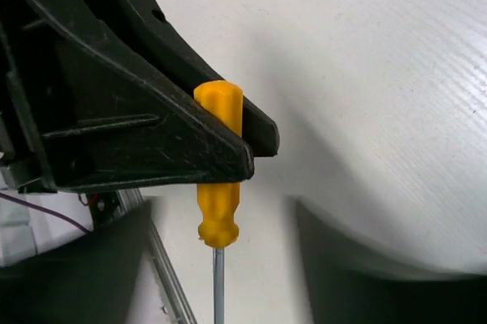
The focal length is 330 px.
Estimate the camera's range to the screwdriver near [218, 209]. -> 114 mm.
